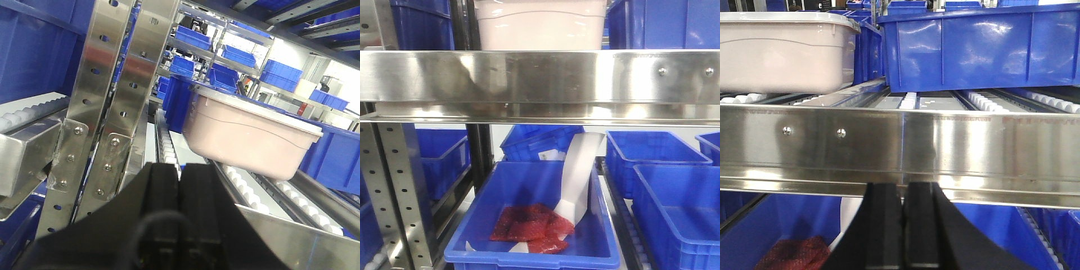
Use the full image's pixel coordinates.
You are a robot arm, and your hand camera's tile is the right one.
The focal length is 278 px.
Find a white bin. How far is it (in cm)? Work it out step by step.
Pixel: (782, 53)
Endpoints: (790, 11), (790, 92)
Span in pixels = 92 - 11 = 81 px
Actual span ≈ 15.2 cm
Depth = focal length × actual span / span in pixels = 278 × 15.2 / 81 = 52.2 cm
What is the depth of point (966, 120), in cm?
27.0
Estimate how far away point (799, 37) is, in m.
0.514
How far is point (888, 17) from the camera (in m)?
0.609
